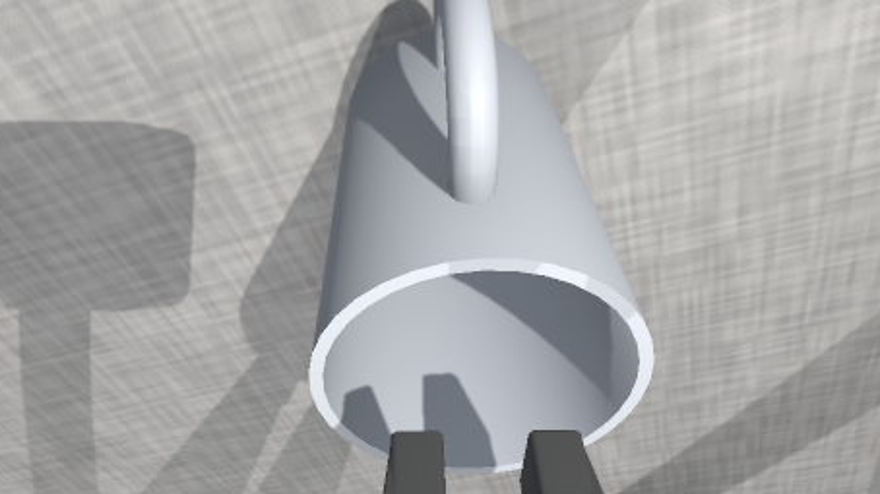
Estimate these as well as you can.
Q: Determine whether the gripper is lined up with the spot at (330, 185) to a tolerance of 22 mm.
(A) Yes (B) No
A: (B) No
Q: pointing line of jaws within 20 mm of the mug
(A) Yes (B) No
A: (B) No
